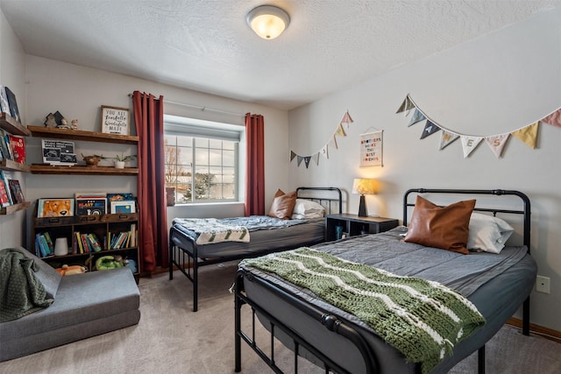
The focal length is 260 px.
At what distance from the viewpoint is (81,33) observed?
7.52ft

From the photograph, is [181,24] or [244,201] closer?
[181,24]

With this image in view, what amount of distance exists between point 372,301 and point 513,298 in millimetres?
1014

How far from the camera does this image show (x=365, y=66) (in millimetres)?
2867

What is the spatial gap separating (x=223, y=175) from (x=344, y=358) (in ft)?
11.9

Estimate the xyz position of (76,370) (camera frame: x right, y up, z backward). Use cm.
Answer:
(-127, -114, -162)

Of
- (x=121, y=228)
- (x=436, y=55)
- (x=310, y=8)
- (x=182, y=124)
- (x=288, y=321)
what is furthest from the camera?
(x=182, y=124)

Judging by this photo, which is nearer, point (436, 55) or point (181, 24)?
point (181, 24)

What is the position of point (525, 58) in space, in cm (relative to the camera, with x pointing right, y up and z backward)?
(196, 103, -208)

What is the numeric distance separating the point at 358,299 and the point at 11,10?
124 inches

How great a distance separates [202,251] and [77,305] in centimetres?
97

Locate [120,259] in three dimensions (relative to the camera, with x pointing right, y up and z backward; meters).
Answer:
(-1.81, -0.82, -2.95)

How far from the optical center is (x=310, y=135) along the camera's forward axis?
413cm

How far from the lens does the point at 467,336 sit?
3.35 feet

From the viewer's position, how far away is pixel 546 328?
2.00 meters

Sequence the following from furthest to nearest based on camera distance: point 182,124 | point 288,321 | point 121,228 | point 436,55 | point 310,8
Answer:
point 182,124, point 121,228, point 436,55, point 310,8, point 288,321

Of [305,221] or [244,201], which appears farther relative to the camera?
[244,201]

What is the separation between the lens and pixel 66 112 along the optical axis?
9.32 ft

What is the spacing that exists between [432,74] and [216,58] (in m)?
2.20

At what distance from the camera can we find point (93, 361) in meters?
1.70

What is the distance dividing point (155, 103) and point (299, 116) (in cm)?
218

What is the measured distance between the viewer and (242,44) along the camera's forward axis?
2.40 metres

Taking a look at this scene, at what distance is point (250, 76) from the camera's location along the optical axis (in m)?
3.13
